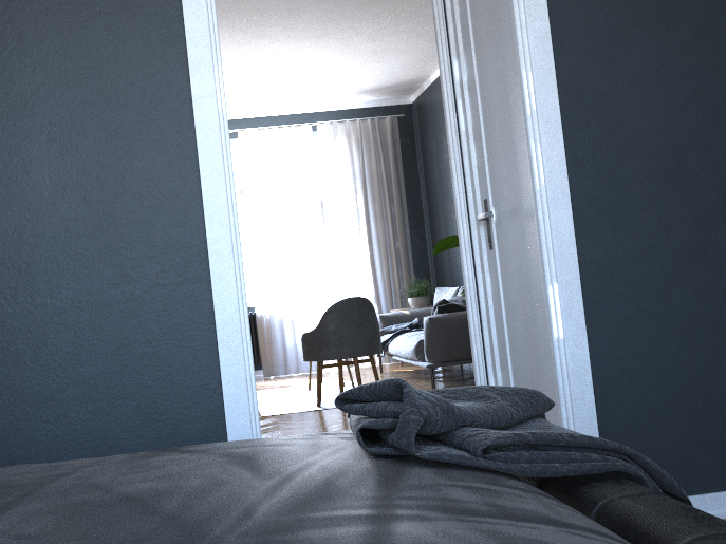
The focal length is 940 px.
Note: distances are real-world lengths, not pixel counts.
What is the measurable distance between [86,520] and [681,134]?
8.51 feet

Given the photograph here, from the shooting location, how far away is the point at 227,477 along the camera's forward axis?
48.6 inches

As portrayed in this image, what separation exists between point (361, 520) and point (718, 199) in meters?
2.54

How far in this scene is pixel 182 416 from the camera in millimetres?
2875

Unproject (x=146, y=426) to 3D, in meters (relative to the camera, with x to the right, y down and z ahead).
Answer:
(-0.67, 0.48, 2.86)

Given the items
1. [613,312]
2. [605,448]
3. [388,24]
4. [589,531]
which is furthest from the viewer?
[388,24]

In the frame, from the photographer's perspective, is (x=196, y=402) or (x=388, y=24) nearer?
(x=196, y=402)

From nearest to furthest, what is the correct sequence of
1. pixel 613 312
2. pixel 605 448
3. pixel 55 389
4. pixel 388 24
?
pixel 605 448 → pixel 55 389 → pixel 613 312 → pixel 388 24

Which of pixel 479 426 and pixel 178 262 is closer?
pixel 479 426

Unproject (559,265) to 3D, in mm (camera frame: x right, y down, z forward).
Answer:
(628, -21, 3055)

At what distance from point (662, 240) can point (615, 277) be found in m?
0.20

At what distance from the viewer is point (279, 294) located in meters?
10.4

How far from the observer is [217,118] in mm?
2897

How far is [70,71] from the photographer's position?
2858 mm

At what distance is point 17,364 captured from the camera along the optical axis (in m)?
2.80

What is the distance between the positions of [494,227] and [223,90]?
4.49ft

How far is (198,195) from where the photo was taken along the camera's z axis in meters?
2.91

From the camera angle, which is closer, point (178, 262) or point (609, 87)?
point (178, 262)

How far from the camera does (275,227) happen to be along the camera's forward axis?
1044 cm

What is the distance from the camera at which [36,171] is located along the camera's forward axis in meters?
2.83

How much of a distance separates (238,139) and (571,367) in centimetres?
811

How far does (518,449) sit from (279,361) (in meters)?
9.12

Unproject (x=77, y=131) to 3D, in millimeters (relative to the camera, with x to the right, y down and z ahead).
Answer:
(-886, -437, 2855)
